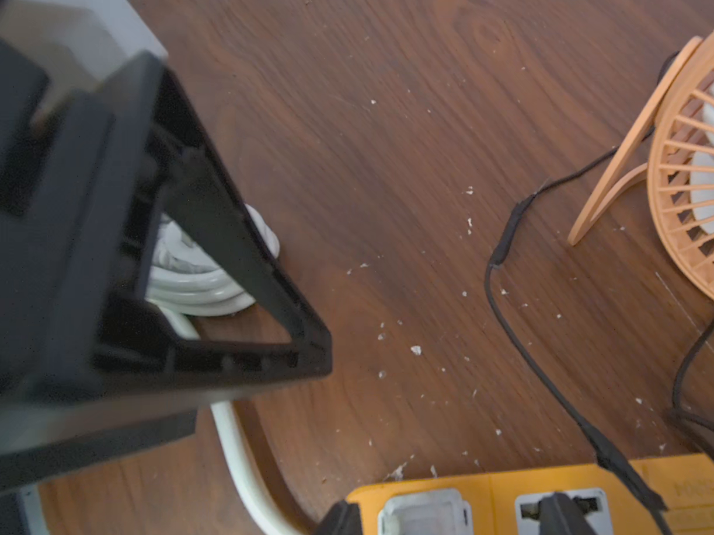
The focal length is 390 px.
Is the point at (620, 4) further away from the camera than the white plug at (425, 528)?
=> yes
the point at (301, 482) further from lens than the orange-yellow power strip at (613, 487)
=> yes
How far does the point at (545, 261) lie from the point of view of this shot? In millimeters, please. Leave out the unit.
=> 195
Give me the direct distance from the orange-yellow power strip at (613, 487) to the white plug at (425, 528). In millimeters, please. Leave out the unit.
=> 69
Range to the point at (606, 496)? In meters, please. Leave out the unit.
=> 0.120
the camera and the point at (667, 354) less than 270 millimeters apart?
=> yes
